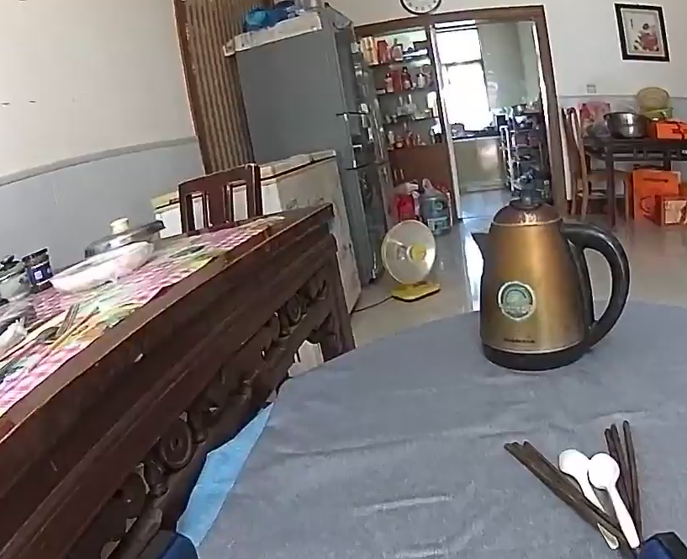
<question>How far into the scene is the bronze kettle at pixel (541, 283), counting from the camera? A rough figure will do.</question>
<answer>about 64 cm</answer>
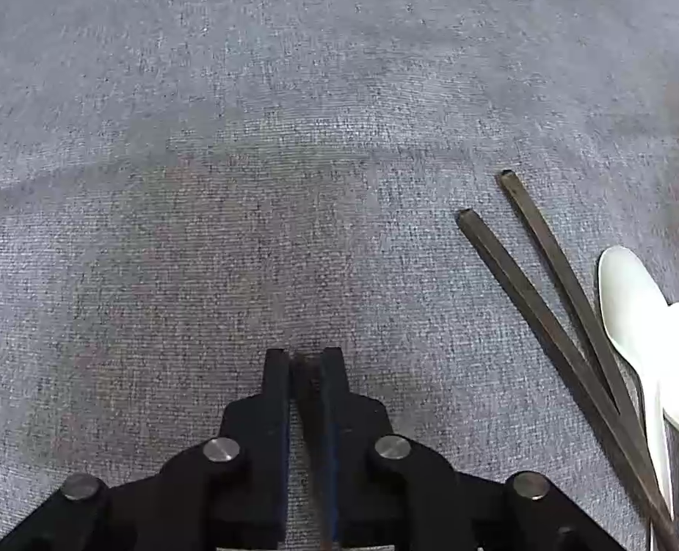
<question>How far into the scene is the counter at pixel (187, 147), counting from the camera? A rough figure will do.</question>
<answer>about 15 cm</answer>
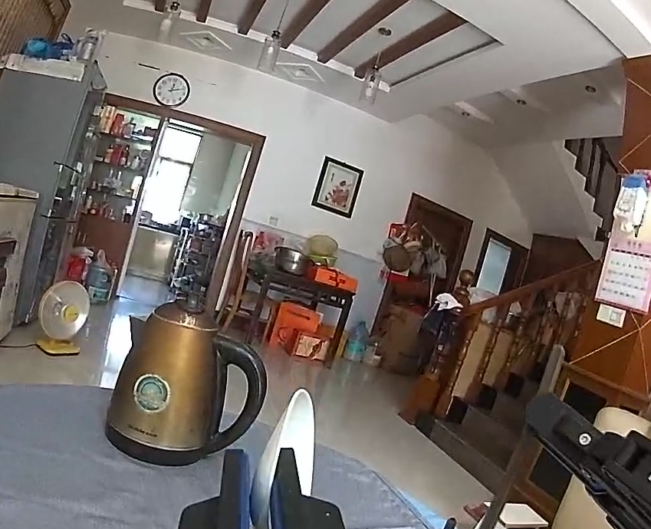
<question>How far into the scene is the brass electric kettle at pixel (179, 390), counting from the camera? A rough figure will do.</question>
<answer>about 59 cm</answer>
